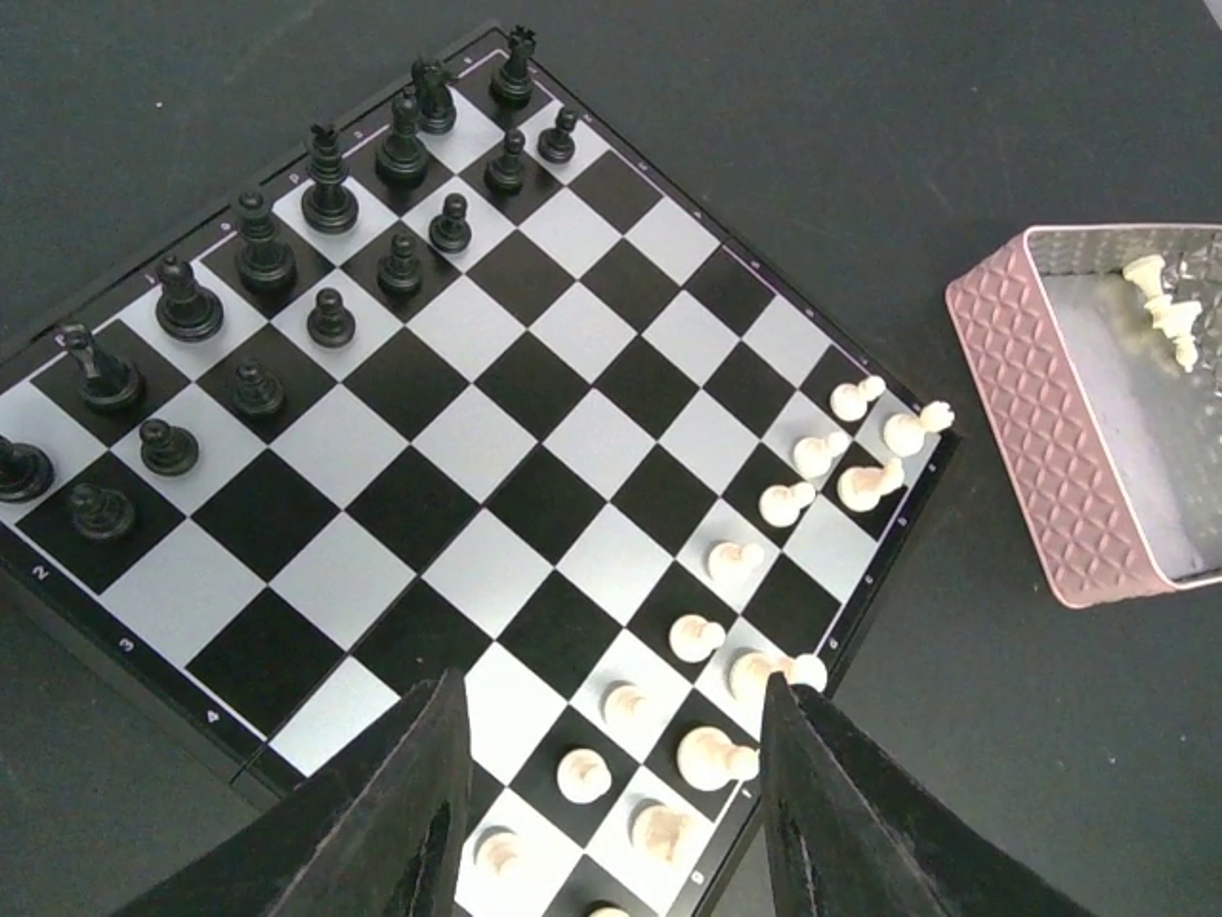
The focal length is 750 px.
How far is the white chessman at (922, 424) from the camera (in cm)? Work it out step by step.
True span ≈ 3.0 cm
Edges: (885, 444), (952, 410)
Apparent span = sqrt((952 - 885)^2 + (444 - 410)^2) = 75 px
Distance = focal length * true span / apparent span = 750 * 3.0 / 75 = 30.0 cm
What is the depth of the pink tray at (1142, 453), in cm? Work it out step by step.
True span ≈ 18.2 cm
Edges: (1084, 226), (1084, 604)
Apparent span = 604 - 226 = 378 px
Distance = focal length * true span / apparent span = 750 * 18.2 / 378 = 36.1 cm
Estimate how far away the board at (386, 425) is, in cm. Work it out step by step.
True span ≈ 26.3 cm
Edges: (174, 239), (750, 744)
Apparent span = sqrt((750 - 174)^2 + (744 - 239)^2) = 766 px
Distance = focal length * true span / apparent span = 750 * 26.3 / 766 = 25.8 cm
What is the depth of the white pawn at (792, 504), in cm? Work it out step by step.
True span ≈ 1.9 cm
Edges: (761, 508), (812, 502)
Apparent span = sqrt((812 - 761)^2 + (508 - 502)^2) = 51 px
Distance = focal length * true span / apparent span = 750 * 1.9 / 51 = 27.9 cm
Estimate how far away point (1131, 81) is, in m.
0.50
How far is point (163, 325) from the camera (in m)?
0.23
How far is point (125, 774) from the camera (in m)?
0.21
